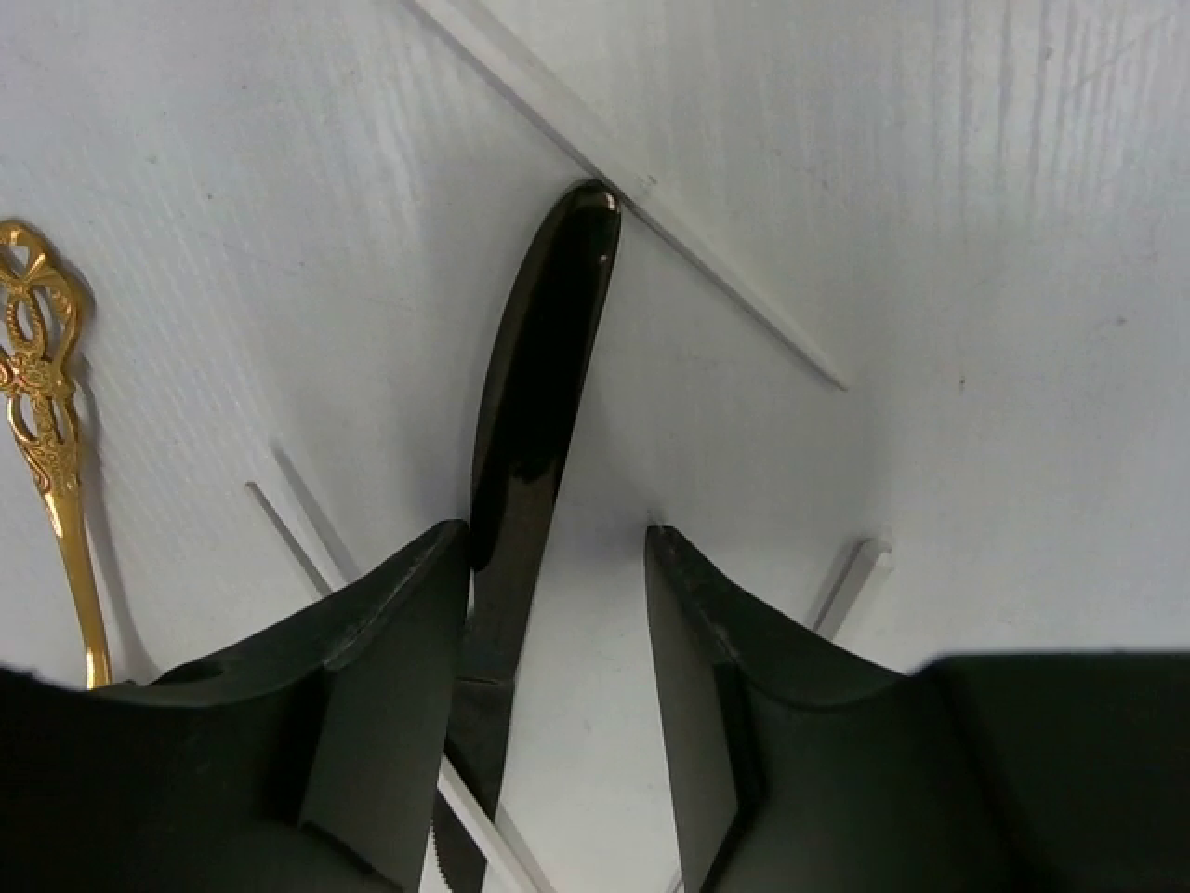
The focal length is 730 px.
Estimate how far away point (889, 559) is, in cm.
14.9
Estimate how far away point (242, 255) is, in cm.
12.3
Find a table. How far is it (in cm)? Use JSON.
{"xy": [967, 186], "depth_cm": 11.1}
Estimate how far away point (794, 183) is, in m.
0.112
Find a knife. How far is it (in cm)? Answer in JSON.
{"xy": [540, 373], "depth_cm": 12.6}
